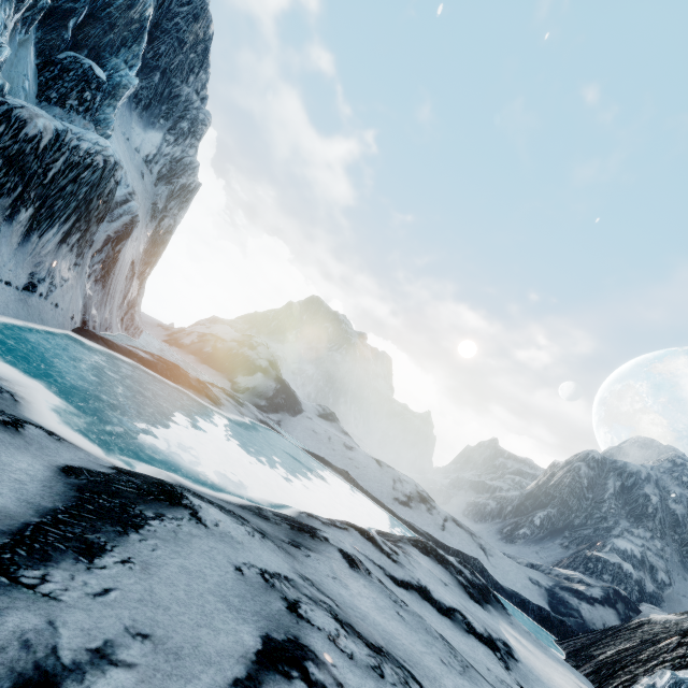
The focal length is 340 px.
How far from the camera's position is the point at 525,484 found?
214 ft

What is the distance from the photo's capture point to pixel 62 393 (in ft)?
24.5

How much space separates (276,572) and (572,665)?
16.9m

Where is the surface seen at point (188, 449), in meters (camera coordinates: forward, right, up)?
(9.77, -4.41, -3.01)

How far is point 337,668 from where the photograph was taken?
2707mm

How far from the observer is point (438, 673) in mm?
4254

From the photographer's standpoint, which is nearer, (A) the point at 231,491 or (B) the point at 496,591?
(A) the point at 231,491

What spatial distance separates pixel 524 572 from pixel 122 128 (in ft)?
139

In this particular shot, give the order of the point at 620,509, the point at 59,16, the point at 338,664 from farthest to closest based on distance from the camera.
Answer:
the point at 620,509, the point at 59,16, the point at 338,664

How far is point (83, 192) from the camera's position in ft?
36.8

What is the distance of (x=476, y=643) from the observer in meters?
8.29

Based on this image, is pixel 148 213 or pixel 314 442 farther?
pixel 314 442

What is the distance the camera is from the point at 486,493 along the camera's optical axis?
203 feet

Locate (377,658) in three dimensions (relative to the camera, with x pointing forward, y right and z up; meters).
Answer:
(3.34, 0.33, -3.06)

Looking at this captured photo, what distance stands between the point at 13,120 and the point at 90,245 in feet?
16.2

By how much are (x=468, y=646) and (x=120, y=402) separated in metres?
10.7

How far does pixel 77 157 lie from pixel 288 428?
24947 millimetres

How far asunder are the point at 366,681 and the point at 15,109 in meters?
13.7

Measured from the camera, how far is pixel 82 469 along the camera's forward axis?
14.5 feet

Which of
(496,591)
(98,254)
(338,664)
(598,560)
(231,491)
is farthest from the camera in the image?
(598,560)

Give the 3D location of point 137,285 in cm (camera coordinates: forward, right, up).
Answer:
(2361, -1420, 402)

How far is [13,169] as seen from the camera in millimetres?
9195

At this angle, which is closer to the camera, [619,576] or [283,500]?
[283,500]
